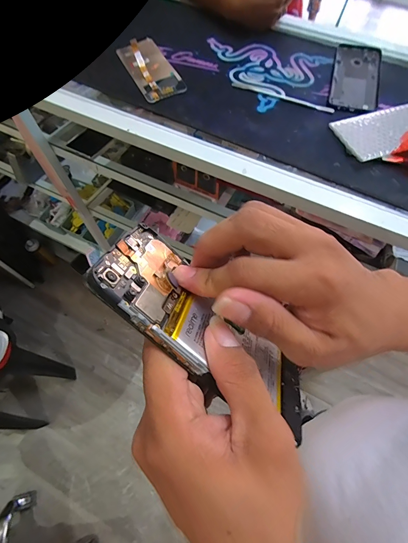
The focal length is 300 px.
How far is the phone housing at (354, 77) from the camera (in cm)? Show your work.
Edges: (354, 45), (354, 111)
Physical size across the view ~ 11.0 cm
Size in pixels = 111 - 45 = 66 px
Distance = focal length * physical size / size in pixels = 300 * 11.0 / 66 = 50.0 cm
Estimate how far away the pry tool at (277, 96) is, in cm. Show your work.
Edges: (231, 82), (334, 111)
Physical size across the view ~ 16.9 cm
Size in pixels = sqrt((334 - 231)**2 + (111 - 82)**2) = 107 px
Distance = focal length * physical size / size in pixels = 300 * 16.9 / 107 = 47.4 cm
